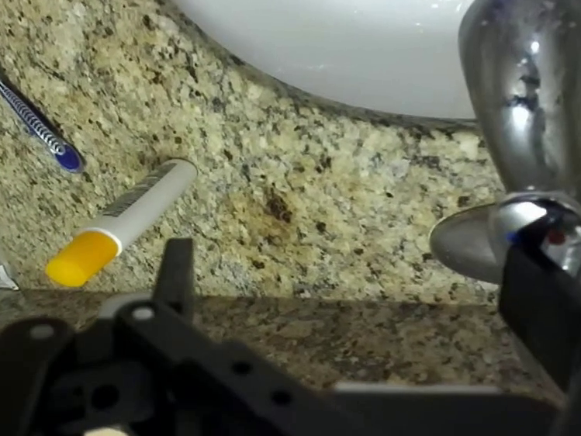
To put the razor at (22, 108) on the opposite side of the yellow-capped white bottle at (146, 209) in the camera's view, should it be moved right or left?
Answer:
right
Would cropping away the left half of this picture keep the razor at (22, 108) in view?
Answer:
no
